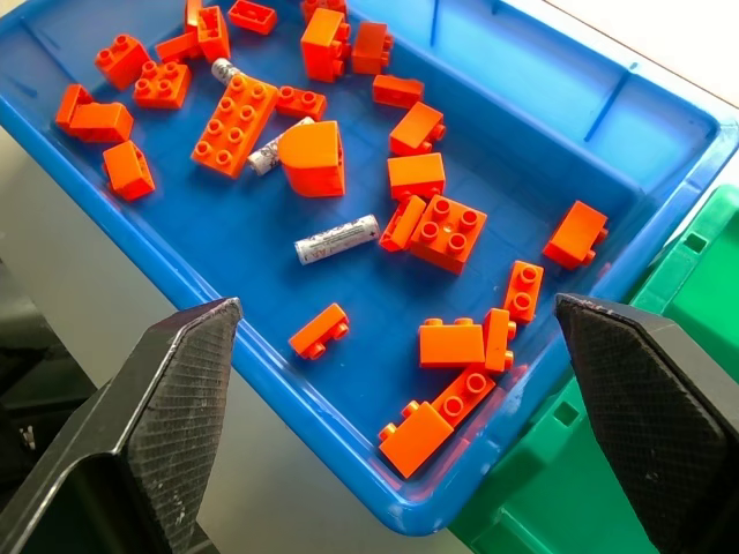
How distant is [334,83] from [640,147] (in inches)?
7.16

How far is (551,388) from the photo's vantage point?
0.17 metres

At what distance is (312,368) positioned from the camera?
0.761 feet

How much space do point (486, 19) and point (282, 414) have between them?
23.0 centimetres

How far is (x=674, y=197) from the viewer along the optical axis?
0.19 m

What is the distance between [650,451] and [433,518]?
10.1 centimetres

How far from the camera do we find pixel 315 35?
274 millimetres

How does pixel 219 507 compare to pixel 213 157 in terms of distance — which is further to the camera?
pixel 213 157

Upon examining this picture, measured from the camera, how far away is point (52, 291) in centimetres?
26.8

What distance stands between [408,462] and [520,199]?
15.1 centimetres

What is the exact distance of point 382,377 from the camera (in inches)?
8.95

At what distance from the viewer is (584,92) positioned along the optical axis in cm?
23.9

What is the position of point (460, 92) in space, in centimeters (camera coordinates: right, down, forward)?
(6.0, -11.2, 28.1)

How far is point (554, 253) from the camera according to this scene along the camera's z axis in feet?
0.78

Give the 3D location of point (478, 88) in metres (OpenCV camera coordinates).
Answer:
(0.070, -0.114, 0.278)

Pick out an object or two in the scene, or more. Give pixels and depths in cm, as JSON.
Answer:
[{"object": "rounded brick", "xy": [312, 158], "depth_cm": 24.3}, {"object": "lone battery", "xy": [336, 238], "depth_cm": 24.5}]

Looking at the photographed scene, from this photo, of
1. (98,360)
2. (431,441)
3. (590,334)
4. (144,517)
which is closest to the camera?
(144,517)

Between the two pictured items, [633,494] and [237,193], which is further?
[237,193]
